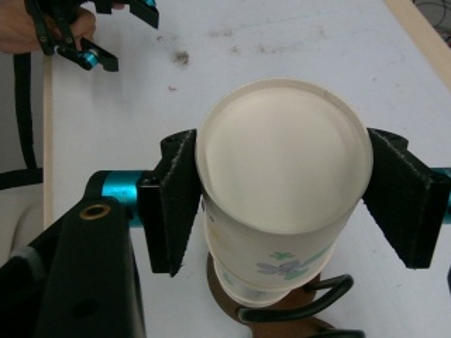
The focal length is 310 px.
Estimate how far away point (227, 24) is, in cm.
45.4
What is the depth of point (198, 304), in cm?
27.9
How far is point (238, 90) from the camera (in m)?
0.107
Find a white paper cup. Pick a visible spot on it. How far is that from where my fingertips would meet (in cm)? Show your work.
Where the fingertips would meet: pixel (280, 186), depth ≈ 11.2 cm
White paper cup: pixel (283, 151), depth ≈ 10.0 cm
Forward = object depth - fingertip depth = 10.0 - 11.2 = -1.2 cm
Right of the fingertips ≈ 0.0 cm
Down from the fingertips ≈ -1.2 cm
Distance = √(forward² + right² + down²) = √((-1.2)² + 0.0² + (-1.2)²) = 1.7 cm
